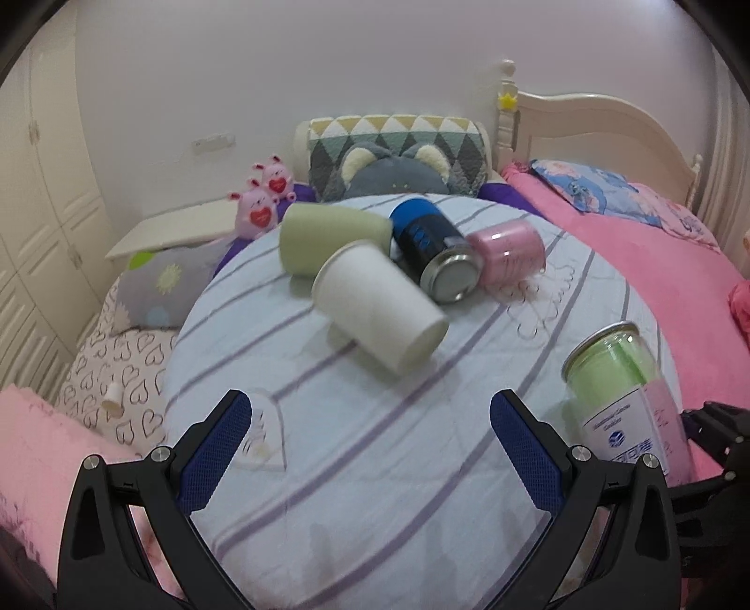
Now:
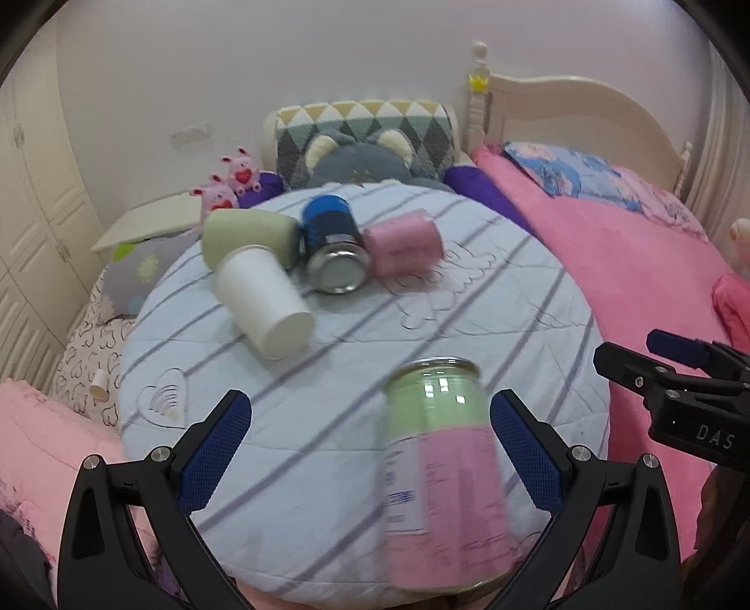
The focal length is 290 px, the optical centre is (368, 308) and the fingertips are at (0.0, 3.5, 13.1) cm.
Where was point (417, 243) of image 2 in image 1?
[525, 251]
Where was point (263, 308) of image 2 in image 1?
[397, 313]
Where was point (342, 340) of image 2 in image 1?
[465, 353]
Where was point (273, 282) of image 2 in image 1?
[401, 283]
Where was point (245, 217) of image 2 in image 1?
[332, 214]
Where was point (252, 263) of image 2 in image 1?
[371, 261]
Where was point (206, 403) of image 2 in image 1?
[311, 433]
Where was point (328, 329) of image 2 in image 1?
[449, 340]
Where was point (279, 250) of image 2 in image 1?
[384, 251]
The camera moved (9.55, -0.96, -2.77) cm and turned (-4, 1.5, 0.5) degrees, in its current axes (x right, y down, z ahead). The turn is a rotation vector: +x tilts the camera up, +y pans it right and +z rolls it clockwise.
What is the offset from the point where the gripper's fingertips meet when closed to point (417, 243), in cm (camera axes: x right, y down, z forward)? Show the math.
Same point in image 1: (525, 251)
Lens distortion: too large to triangulate
Depth by eye ≈ 27.2 cm
Right of the camera = (x − centre x) × depth / focal length = (417 − 368) × 27.2 / 290 = 4.6 cm
Down from the camera = (y − centre y) × depth / focal length = (243 − 308) × 27.2 / 290 = -6.1 cm
From the fingertips = (right, down, depth) − fingertips = (4.6, -6.1, 27.2) − (0.0, 3.5, 13.1) = (4.6, -9.6, 14.1) cm
Would closing now pinch that exact spot? no
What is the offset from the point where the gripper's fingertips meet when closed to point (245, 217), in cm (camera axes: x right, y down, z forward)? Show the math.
Same point in image 1: (332, 214)
Lens distortion: too large to triangulate
Depth by eye ≈ 28.5 cm
Right of the camera ≈ -13.4 cm
Down from the camera ≈ -9.9 cm
From the fingertips = (right, down, depth) − fingertips = (-13.4, -9.9, 28.5) − (0.0, 3.5, 13.1) = (-13.4, -13.4, 15.4) cm
Would closing now pinch that exact spot? no
